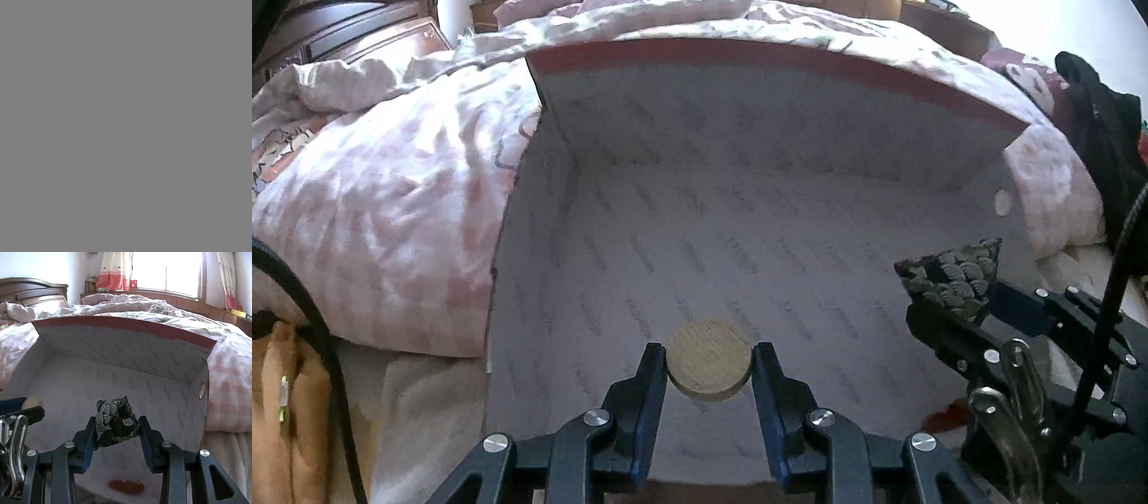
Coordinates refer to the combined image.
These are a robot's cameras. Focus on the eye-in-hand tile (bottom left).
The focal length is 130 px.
width of the dark wave-patterned cloth pouch at pixel <116, 422>? Roughly is fine.
3 centimeters
Tell me the distance between the camera and the box at pixel <140, 392>. Roughly is fine.
18 centimeters
I'd like the distance from the camera to the dark wave-patterned cloth pouch at pixel <116, 422>. Roughly is fine.
10 centimeters
